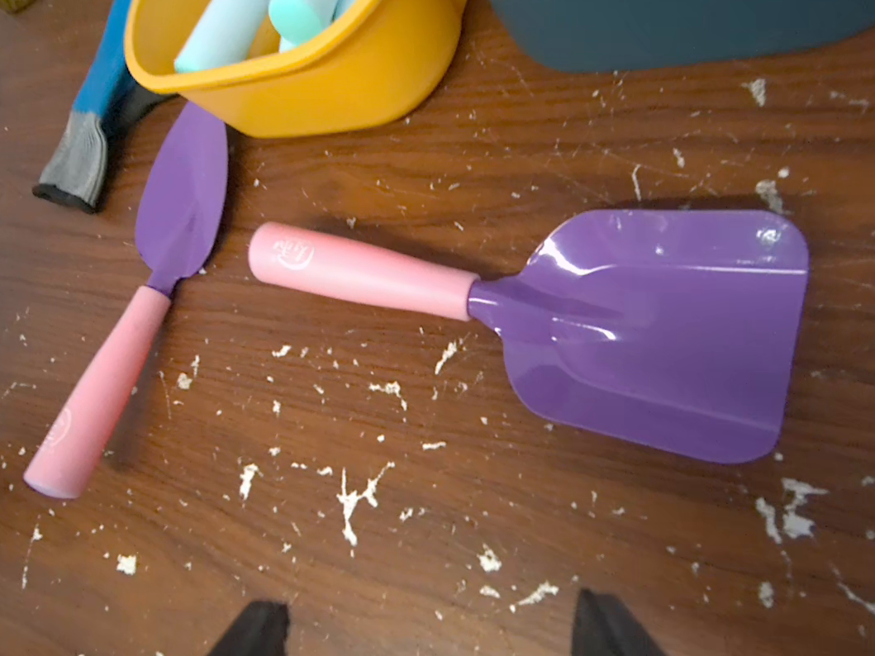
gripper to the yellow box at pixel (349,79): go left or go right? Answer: left
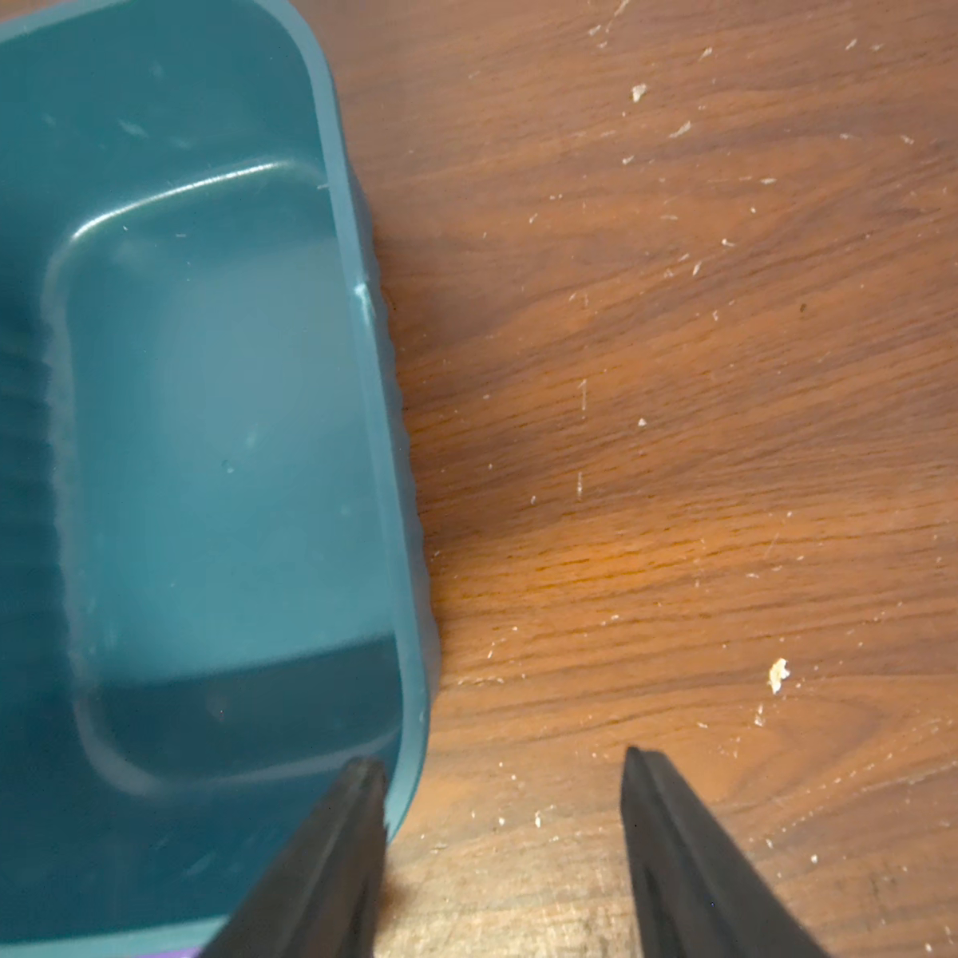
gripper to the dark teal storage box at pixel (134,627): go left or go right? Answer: left
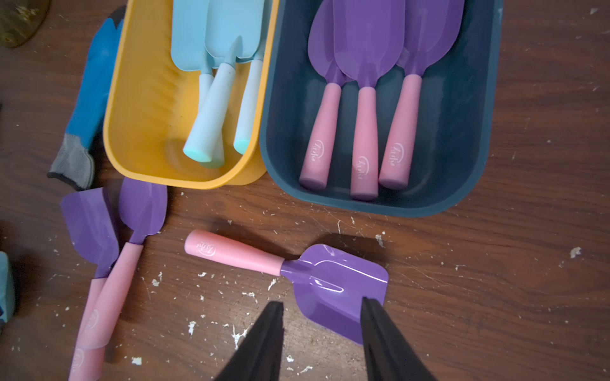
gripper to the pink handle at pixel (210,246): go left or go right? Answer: left
